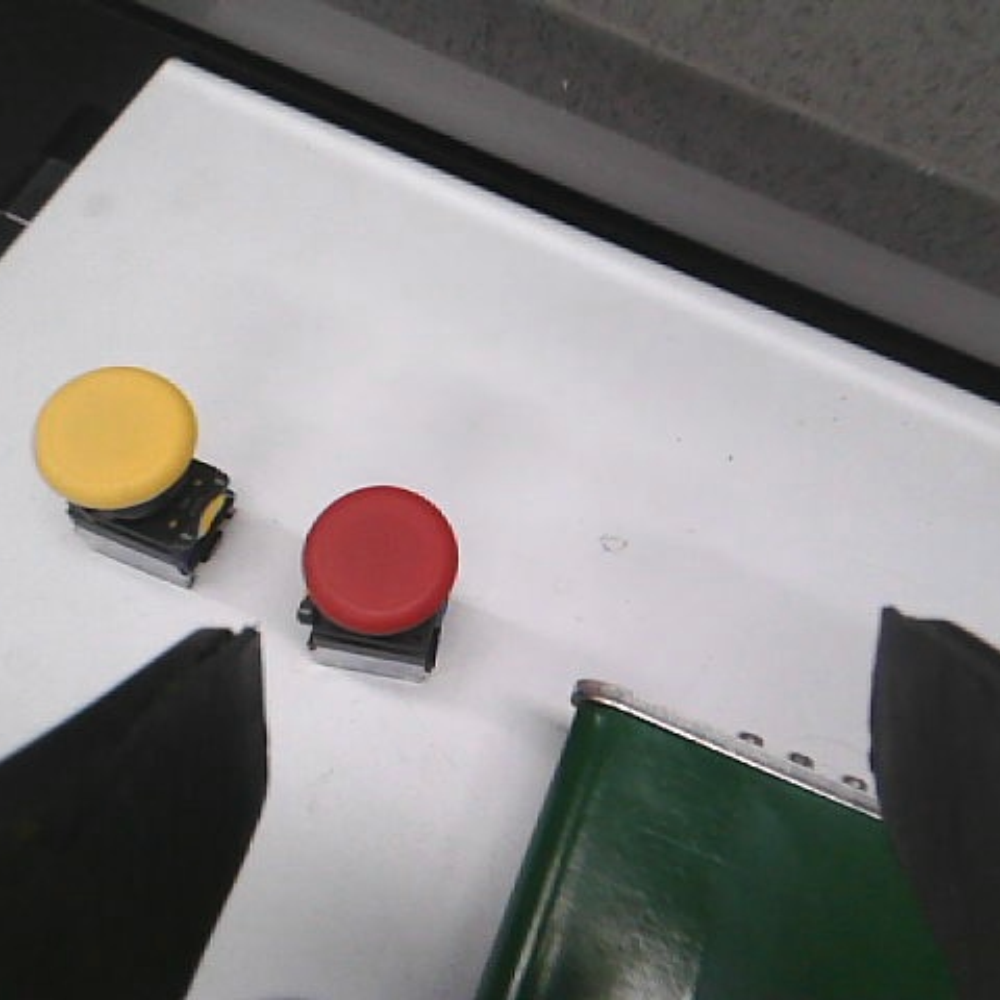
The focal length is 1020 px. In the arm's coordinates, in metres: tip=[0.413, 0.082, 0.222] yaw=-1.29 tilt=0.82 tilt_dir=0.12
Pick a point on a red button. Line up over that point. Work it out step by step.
Red button: pixel (380, 551)
Spot straight below the gripper: (424, 869)
Gap right in the picture ≈ -0.022 m
Gap up in the picture ≈ 0.068 m
Picture right, in the arm's axes = (cos(yaw), sin(yaw)) = (cos(-1.29), sin(-1.29)) = (0.277, -0.961)
Picture up, in the arm's axes = (-sin(yaw), cos(yaw)) = (0.961, 0.277)
Move = gap right × picture right + gap up × picture up = -0.022 × (0.277, -0.961) + 0.068 × (0.961, 0.277) = (0.059, 0.040) m
Target = tip + move = (0.413, 0.082) + (0.059, 0.040) = (0.472, 0.122) m
Distance to move = √(0.059² + 0.040²) = 0.071 m
Lined up to begin with (within 0.02 m)? 0.071 ≥ 0.02, so no
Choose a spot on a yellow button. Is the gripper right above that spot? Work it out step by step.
Yellow button: pixel (115, 432)
Spot straight below the gripper: (424, 869)
Gap right in the picture ≈ -0.089 m
Gap up in the picture ≈ 0.093 m
Picture right, in the arm's axes = (cos(yaw), sin(yaw)) = (cos(-1.29), sin(-1.29)) = (0.277, -0.961)
Picture up, in the arm's axes = (-sin(yaw), cos(yaw)) = (0.961, 0.277)
Move = gap right × picture right + gap up × picture up = -0.089 × (0.277, -0.961) + 0.093 × (0.961, 0.277) = (0.065, 0.111) m
Target = tip + move = (0.413, 0.082) + (0.065, 0.111) = (0.478, 0.193) m
Distance to move = √(0.065² + 0.111²) = 0.129 m
Lined up (within 0.02 m)? 0.129 ≥ 0.02, so no
